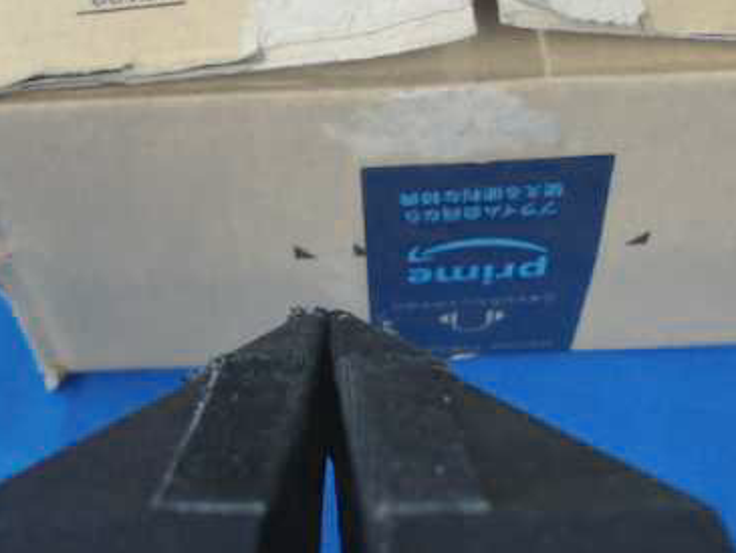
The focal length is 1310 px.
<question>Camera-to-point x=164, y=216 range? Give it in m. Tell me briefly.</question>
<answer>It's roughly 0.260 m from the lens.</answer>
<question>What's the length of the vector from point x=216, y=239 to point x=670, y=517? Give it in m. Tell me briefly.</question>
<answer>The distance is about 0.183 m.</answer>
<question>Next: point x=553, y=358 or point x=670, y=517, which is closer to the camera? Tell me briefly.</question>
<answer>It looks like point x=670, y=517 is nearer.</answer>
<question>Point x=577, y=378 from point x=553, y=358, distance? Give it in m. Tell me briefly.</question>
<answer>approx 0.008 m</answer>
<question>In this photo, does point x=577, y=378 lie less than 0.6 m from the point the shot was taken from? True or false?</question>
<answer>True.</answer>
